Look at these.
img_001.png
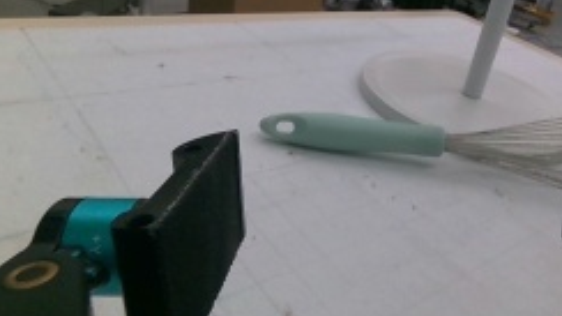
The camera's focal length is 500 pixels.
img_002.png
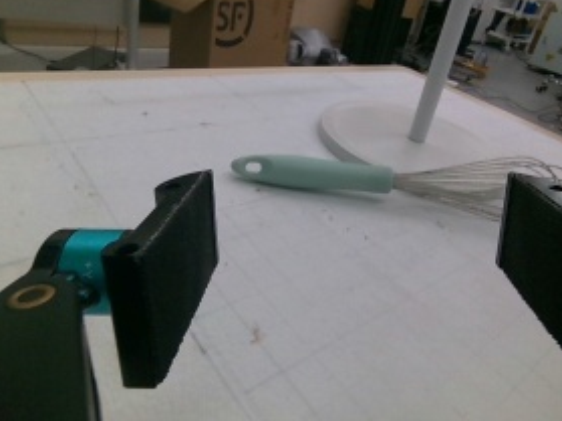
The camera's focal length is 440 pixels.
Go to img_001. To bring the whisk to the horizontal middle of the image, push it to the left.
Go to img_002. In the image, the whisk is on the right.
